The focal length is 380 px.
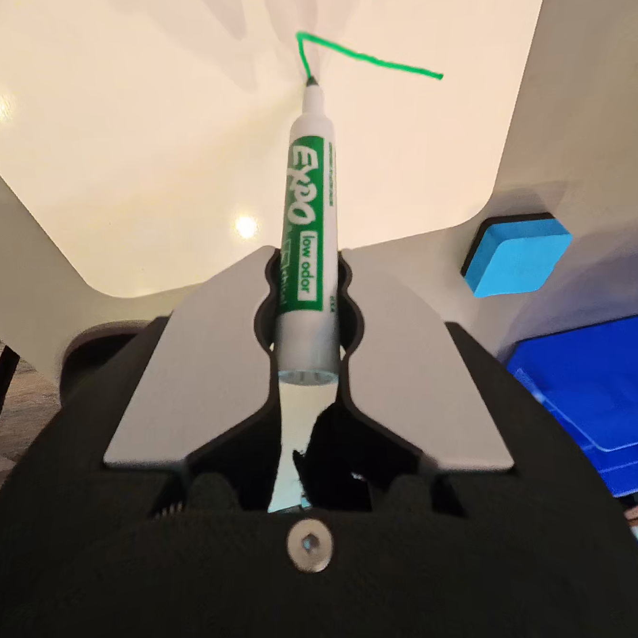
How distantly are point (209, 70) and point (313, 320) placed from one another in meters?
0.109

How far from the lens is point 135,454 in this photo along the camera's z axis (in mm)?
66

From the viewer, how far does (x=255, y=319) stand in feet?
0.309

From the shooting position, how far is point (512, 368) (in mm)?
353

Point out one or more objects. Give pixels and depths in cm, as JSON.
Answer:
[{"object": "whiteboard", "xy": [101, 17], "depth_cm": 11.7}, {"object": "blue eraser", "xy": [515, 250], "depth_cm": 22.7}, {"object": "fresh green zigzag stroke", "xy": [369, 57], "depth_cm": 14.5}, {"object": "white-and-green marker", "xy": [307, 216], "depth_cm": 11.3}]

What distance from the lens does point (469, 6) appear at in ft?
0.453

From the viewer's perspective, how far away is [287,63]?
0.140m

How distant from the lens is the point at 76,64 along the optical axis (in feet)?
0.412

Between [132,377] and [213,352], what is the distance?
1.7cm

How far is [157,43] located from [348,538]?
0.520 feet

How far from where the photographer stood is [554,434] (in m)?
0.072

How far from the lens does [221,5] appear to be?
122 millimetres

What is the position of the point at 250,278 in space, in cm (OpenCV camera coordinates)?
(-1.9, -1.2, 10.8)

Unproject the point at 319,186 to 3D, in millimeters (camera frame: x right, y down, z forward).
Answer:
(0, -43, 118)

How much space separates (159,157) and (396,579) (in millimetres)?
167
